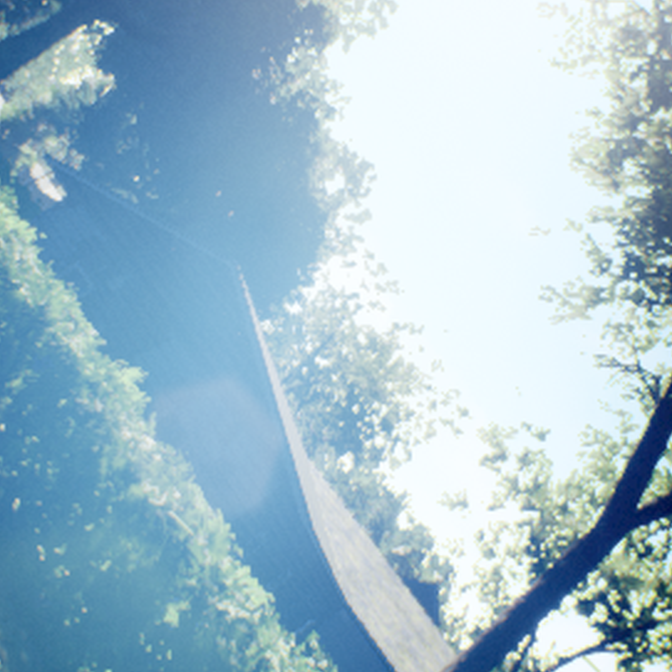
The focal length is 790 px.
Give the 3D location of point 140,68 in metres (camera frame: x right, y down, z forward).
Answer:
(-13.45, -18.28, 52.26)

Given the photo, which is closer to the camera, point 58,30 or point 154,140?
point 58,30

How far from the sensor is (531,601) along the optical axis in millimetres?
15851

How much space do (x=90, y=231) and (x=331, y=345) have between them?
55.8m

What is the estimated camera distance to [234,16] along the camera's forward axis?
46.0 metres

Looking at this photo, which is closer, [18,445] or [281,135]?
[18,445]

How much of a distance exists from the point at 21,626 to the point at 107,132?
2252 inches

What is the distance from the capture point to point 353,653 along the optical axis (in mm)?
57391

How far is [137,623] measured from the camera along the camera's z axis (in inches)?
365

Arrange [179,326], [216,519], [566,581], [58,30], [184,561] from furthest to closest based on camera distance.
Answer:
1. [58,30]
2. [179,326]
3. [566,581]
4. [216,519]
5. [184,561]

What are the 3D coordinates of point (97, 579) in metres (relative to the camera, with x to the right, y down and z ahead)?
(-2.91, 2.90, 9.61)

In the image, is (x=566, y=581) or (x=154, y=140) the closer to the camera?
(x=566, y=581)

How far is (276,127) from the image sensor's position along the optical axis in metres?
53.4

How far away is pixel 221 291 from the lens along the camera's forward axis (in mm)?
19776

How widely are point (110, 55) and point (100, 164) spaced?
8.41m

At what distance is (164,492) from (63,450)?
1411 mm

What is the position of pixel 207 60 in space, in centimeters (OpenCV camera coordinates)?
(-785, -1654, 4620)

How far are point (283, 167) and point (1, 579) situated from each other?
45.5 metres

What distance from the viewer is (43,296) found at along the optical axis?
11666 mm

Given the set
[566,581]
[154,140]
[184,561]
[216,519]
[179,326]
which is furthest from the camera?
[154,140]

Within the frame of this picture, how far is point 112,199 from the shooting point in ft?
67.6

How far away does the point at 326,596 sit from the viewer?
31.1m

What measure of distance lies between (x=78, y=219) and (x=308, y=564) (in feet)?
41.2
